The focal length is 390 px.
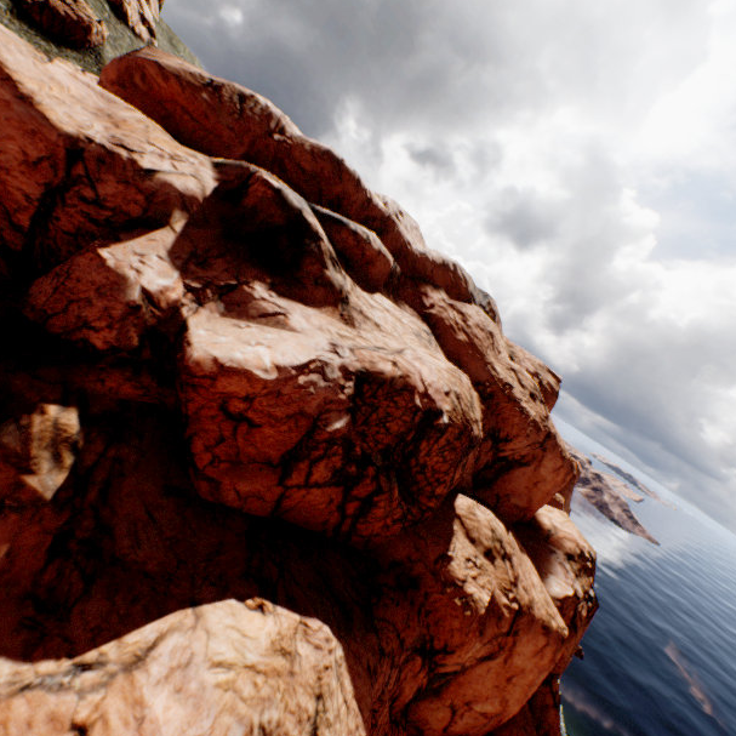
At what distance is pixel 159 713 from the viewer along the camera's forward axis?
8981 mm

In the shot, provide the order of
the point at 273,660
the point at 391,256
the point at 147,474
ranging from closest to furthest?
the point at 273,660, the point at 147,474, the point at 391,256

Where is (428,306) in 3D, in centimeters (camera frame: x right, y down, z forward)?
(473, -481, 3051)

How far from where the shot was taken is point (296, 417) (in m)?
15.8

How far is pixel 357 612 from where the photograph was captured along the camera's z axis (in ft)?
51.4

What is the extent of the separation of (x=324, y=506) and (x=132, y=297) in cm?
1152

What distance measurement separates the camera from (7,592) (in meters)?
10.2

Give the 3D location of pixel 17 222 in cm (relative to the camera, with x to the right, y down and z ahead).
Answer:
(-1514, -628, 1662)

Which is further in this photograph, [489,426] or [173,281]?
[489,426]

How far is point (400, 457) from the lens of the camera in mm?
18051

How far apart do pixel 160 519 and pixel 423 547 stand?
42.4 feet

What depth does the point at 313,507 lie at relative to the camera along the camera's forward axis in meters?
16.7

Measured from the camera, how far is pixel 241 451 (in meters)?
15.5

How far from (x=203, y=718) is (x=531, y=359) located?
42279 mm

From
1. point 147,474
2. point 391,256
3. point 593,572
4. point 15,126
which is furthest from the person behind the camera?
point 593,572

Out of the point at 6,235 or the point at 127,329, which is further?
the point at 6,235

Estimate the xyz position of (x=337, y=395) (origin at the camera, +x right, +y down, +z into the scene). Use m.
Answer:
(-1.31, 1.21, 16.63)

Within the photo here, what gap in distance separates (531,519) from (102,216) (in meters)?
42.1

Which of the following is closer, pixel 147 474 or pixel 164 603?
pixel 164 603

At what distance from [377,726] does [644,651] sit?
225 feet

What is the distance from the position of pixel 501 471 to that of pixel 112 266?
31.8 meters

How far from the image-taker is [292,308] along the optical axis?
1952 cm

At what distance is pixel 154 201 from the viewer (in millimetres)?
17673
